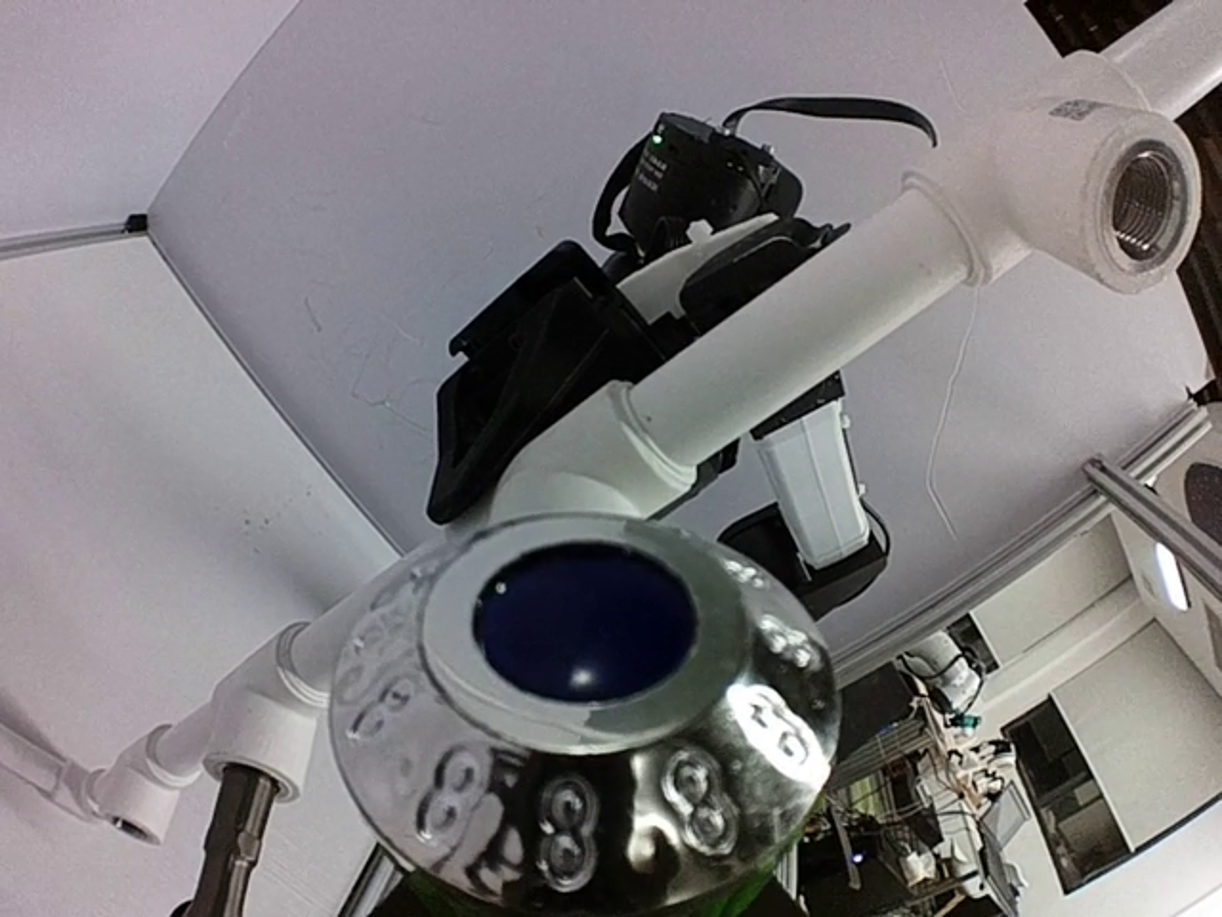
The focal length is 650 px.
Operator: Can you estimate how wide the pipe located at (804,329) actually is?
Robot: 2.6 centimetres
Operator: Checking: how far is the pipe located at (804,329) from my camera right now?
Robot: 15.0 centimetres
